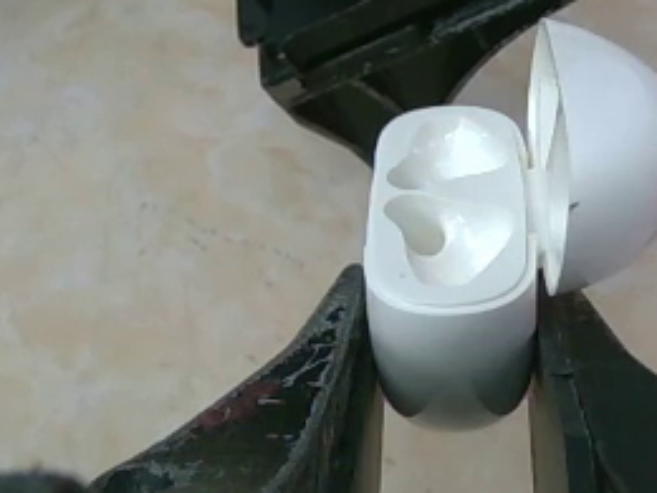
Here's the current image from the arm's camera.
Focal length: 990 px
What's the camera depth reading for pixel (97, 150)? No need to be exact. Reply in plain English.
Estimated at 40 cm.
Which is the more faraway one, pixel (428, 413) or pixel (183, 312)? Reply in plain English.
Pixel (183, 312) is farther.
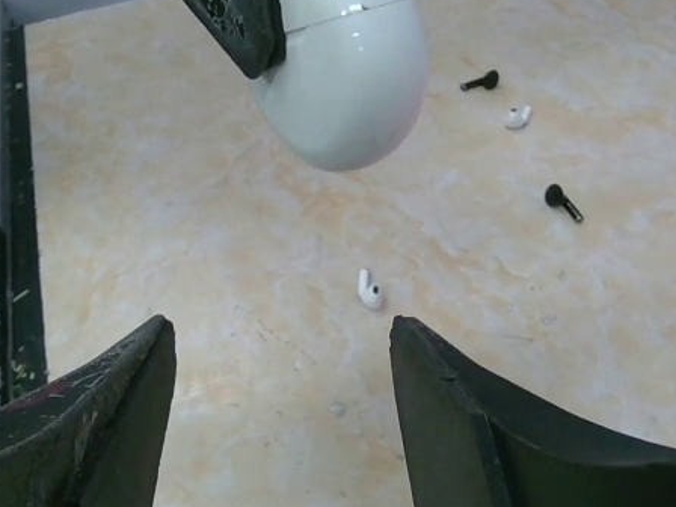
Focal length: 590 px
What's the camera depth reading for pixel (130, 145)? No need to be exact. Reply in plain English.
Estimated at 49 cm.
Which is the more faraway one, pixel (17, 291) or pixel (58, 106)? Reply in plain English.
Pixel (58, 106) is farther.
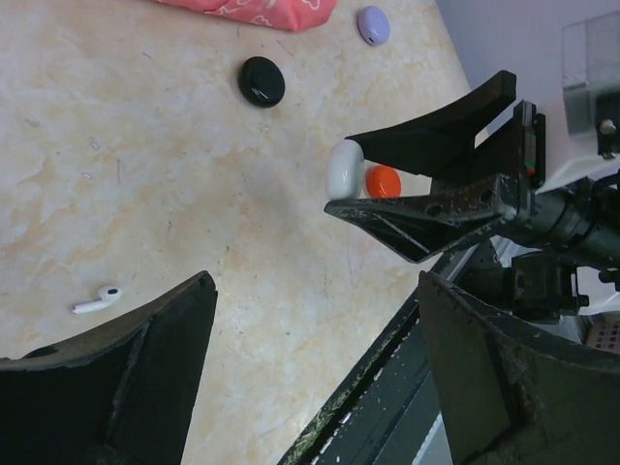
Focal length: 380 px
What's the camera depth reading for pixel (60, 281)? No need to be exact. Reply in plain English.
Estimated at 26 cm.
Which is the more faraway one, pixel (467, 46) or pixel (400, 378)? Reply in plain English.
Pixel (467, 46) is farther.
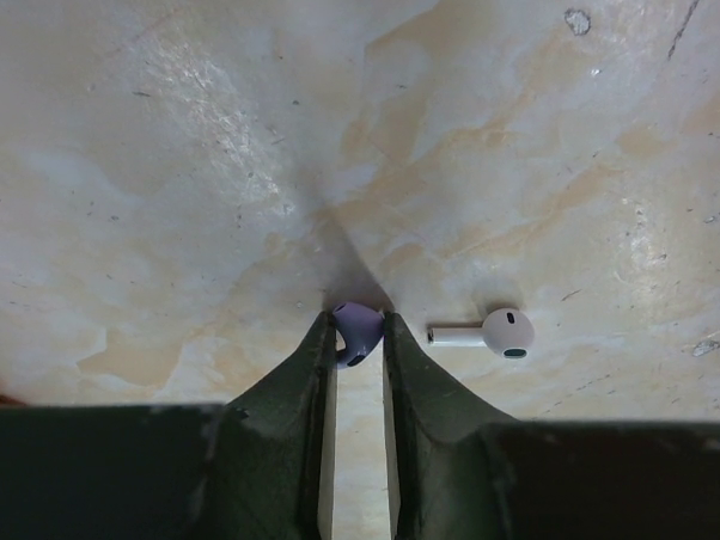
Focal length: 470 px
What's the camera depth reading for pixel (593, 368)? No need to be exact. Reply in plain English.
Estimated at 17 cm.
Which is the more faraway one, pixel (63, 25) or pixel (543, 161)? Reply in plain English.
Pixel (543, 161) is farther.
